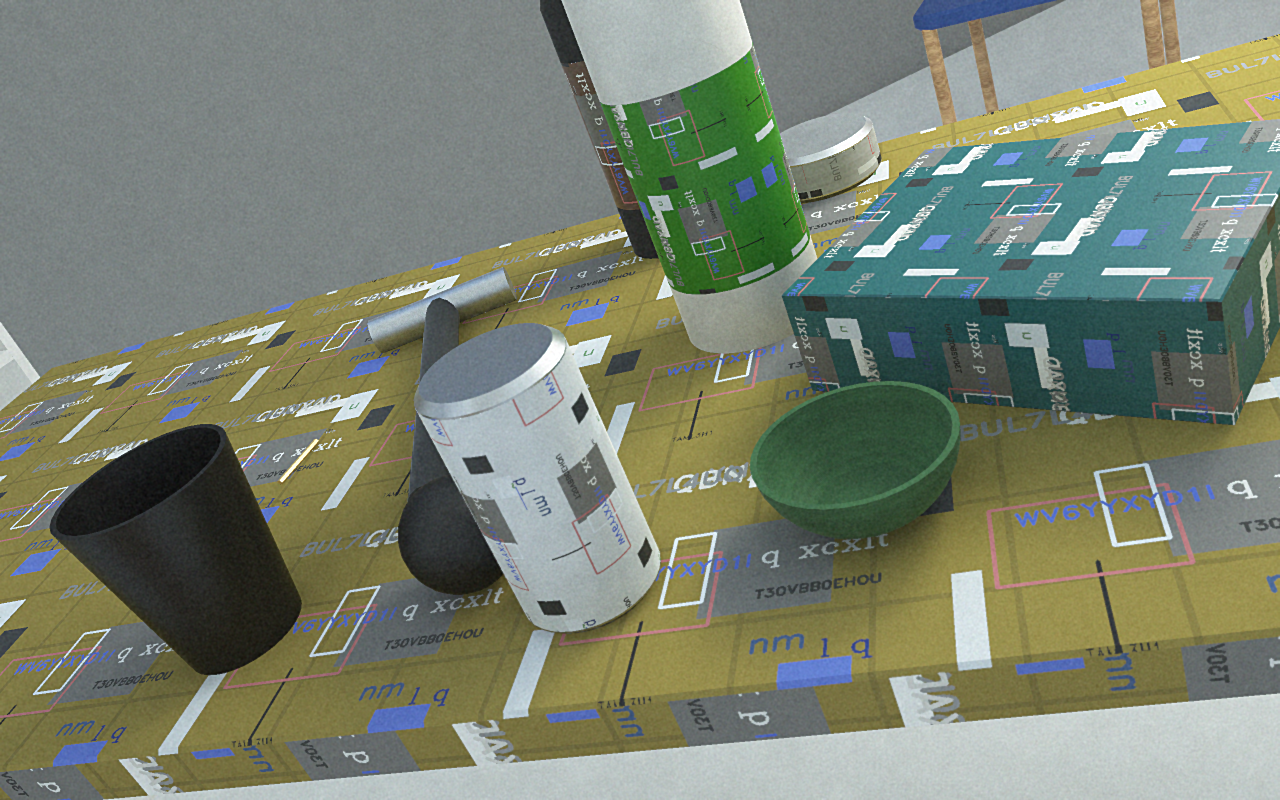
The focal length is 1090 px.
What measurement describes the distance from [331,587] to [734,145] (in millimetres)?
314

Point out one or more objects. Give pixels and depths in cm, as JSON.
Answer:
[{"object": "can", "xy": [831, 154], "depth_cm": 76.2}]

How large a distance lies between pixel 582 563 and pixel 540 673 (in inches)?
2.03

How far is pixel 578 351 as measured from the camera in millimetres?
711

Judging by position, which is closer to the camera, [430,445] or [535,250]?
[430,445]

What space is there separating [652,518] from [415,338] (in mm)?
363

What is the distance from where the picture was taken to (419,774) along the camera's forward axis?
149.4 cm

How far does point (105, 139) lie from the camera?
2650 mm

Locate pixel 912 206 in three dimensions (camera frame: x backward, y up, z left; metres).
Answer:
(-0.575, 0.102, -0.143)

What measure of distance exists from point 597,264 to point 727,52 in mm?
293

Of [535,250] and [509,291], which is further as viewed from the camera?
[535,250]

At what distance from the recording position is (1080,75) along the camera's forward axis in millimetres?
2809

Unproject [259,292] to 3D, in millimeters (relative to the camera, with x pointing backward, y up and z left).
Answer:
(-2901, 285, 1010)

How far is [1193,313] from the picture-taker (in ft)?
1.37

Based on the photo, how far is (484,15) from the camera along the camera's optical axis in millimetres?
2834

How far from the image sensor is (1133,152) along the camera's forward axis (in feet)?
1.76

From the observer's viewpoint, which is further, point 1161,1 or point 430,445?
point 1161,1

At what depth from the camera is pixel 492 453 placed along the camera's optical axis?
1.376 ft
